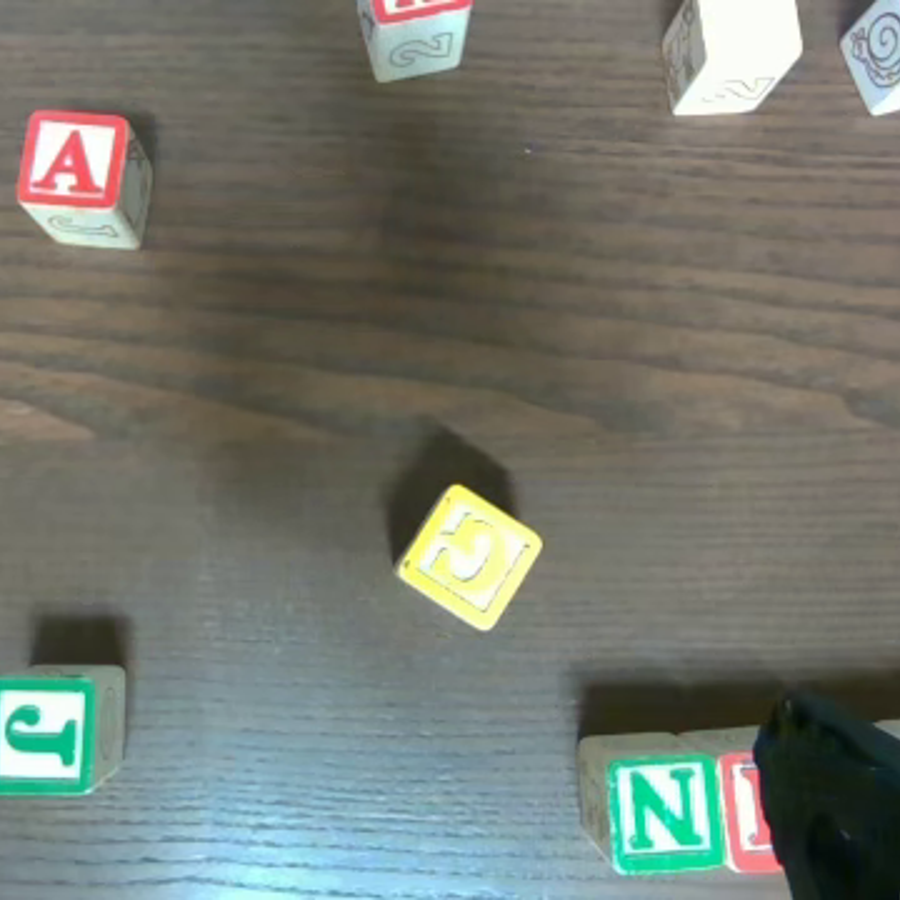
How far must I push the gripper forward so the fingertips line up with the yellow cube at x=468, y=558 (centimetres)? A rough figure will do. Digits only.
12
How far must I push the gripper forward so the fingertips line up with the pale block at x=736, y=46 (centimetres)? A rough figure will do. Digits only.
20
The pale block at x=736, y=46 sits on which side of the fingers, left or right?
right
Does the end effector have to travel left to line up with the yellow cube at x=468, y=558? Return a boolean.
False
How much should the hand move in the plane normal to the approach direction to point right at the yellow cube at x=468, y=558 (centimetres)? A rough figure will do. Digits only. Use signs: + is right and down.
3, 5
